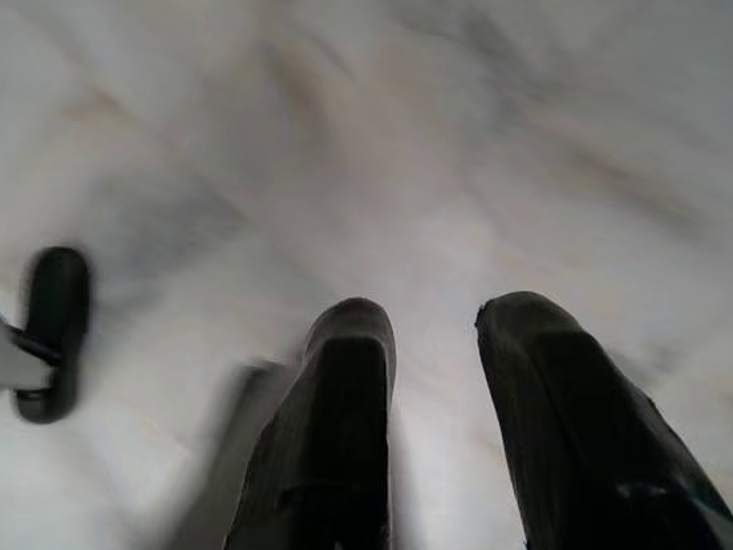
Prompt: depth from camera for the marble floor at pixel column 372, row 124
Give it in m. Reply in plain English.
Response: Approximately 0.632m.

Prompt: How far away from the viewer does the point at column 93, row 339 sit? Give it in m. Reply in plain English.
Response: That's 0.628m.

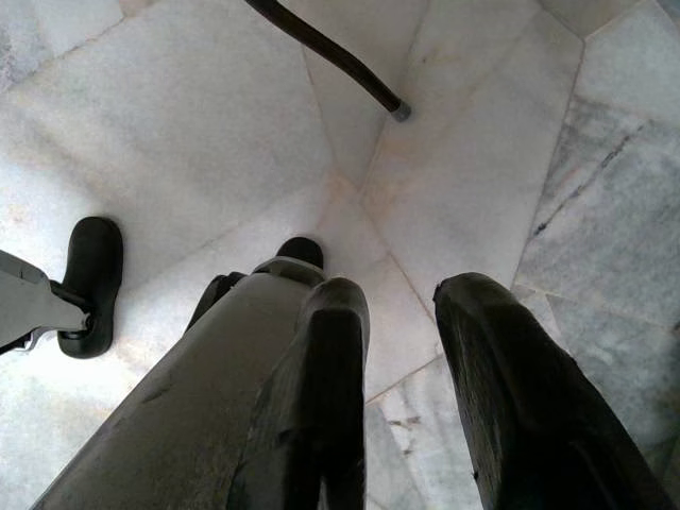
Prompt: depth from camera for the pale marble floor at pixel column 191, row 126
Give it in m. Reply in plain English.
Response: Approximately 0.604m.

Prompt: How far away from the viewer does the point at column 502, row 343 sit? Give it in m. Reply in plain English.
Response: That's 0.068m.

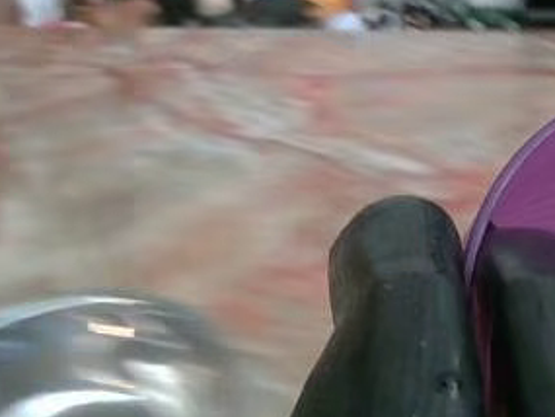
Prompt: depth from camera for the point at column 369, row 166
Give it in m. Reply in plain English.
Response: Approximately 0.614m.

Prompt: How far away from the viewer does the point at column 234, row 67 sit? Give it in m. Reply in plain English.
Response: That's 0.856m.

